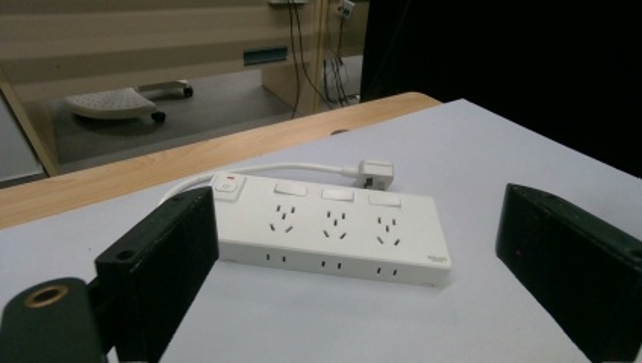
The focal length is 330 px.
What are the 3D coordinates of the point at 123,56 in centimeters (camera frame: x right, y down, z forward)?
(-72.1, -45.6, 118.7)

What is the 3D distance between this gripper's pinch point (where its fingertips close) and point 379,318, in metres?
0.159

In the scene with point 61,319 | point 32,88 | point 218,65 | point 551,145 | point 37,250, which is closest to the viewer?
point 61,319

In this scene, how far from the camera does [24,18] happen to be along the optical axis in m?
1.000

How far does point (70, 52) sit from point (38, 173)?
1.516ft

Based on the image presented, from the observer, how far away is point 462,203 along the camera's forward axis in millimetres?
352

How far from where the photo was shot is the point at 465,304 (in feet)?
0.830

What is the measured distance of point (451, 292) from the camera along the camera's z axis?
26.1 cm

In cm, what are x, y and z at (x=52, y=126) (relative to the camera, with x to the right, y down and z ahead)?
(-130.5, -26.9, 157.9)

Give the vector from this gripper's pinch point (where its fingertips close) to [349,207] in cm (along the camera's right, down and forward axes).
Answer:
(1.5, 1.6, 18.0)

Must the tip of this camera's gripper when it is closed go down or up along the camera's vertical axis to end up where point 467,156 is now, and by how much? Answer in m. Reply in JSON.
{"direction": "up", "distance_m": 0.041}

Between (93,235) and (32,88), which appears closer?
(93,235)

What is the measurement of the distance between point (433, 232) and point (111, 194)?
330 mm

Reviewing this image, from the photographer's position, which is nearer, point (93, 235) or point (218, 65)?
point (93, 235)

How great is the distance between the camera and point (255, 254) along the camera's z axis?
0.851 ft

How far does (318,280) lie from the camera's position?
0.261m

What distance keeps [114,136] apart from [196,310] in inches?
65.12

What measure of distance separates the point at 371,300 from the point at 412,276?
38 millimetres

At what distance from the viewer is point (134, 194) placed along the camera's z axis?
1.064 feet

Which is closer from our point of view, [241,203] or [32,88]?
[241,203]

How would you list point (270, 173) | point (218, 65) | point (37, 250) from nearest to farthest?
point (37, 250), point (270, 173), point (218, 65)

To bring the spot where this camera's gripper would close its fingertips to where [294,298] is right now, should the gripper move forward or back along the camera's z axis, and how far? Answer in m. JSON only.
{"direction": "forward", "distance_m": 0.133}

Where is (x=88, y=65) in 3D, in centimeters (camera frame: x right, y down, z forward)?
(-82.0, -40.9, 114.6)

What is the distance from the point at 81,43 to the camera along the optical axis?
110.2 centimetres

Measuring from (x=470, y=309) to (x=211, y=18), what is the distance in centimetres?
136.9

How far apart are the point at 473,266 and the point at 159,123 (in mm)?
1772

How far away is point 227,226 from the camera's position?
265mm
